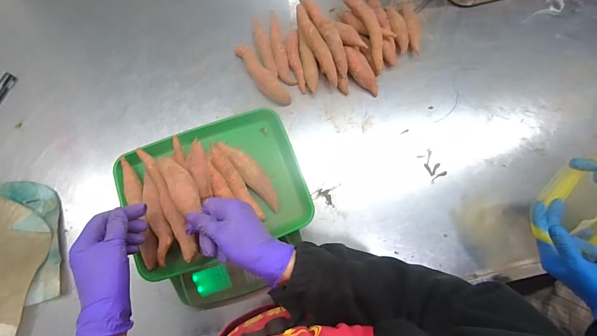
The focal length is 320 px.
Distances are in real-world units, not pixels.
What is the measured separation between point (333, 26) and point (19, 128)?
69.2cm

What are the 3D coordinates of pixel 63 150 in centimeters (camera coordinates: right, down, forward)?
(-48.2, -3.6, 62.9)

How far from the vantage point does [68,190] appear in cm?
61.1

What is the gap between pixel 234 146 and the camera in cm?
54.8

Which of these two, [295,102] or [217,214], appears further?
[295,102]

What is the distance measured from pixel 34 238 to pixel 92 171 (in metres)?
0.158

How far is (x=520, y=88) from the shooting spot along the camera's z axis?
2.351ft

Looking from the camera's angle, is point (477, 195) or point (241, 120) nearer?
point (241, 120)

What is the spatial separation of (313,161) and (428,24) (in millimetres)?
430

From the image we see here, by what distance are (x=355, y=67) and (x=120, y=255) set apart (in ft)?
1.805

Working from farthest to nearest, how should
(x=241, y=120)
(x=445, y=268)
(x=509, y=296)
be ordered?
(x=445, y=268) > (x=241, y=120) > (x=509, y=296)

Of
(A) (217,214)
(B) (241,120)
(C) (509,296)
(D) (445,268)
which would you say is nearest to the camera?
(C) (509,296)

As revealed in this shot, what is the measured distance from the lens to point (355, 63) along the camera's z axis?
0.670 m

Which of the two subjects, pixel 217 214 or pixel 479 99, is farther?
pixel 479 99

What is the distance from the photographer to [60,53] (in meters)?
0.696

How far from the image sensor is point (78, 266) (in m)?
0.347

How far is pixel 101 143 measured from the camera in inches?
25.26

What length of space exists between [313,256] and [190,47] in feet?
1.922

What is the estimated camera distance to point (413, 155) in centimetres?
66.9

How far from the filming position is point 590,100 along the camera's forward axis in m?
0.725

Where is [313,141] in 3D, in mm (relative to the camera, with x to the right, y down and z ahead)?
(29, -56, 666)

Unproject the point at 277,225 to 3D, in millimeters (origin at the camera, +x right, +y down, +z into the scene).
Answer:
(-36, 94, 512)

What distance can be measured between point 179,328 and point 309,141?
434mm
